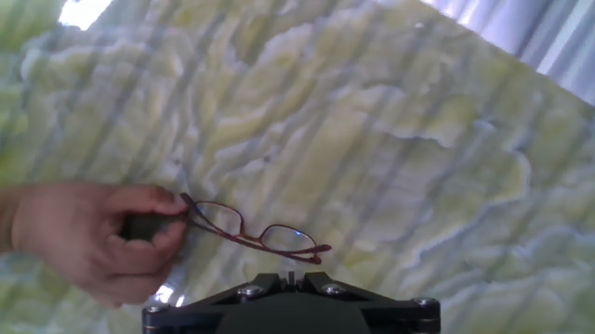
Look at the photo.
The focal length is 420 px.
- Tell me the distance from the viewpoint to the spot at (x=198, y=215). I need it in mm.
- 386 mm
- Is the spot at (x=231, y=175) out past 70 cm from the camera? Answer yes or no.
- no
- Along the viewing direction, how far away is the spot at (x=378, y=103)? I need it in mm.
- 370 mm
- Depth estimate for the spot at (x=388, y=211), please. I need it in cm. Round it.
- 38 cm
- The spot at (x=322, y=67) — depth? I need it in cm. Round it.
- 37 cm
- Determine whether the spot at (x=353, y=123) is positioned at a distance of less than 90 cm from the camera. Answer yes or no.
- yes
